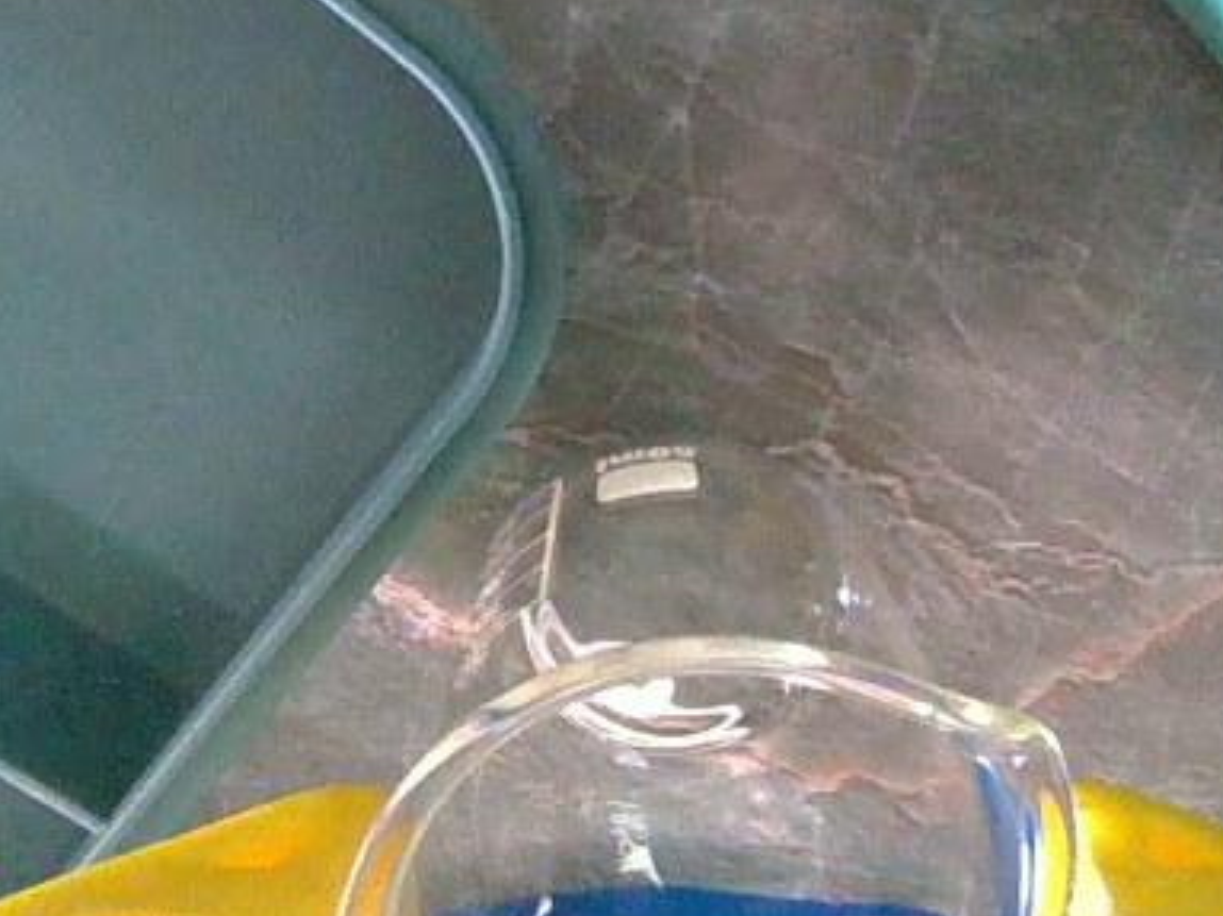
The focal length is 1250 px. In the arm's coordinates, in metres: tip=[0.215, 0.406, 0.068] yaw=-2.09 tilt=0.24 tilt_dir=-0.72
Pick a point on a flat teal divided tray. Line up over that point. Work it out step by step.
Flat teal divided tray: at (39, 237)
Spot straight below the gripper: (703, 600)
Gap right in the picture ~ -0.066 m
Gap up in the picture ~ 0.042 m
Picture right, in the arm's axes = (cos(yaw), sin(yaw)) = (cos(-2.09), sin(-2.09)) = (-0.496, -0.868)
Picture up, in the arm's axes = (-sin(yaw), cos(yaw)) = (0.868, -0.496)
Move = gap right * picture right + gap up * picture up = -0.066 * (-0.496, -0.868) + 0.042 * (0.868, -0.496) = (0.069, 0.036) m
New position = tip + move = (0.215, 0.406) + (0.069, 0.036) = (0.284, 0.442) m
Distance to move = sqrt(0.069**2 + 0.036**2) = 0.078 m
Lined up to begin with (within 0.02 m)? 0.078 >= 0.02, so no
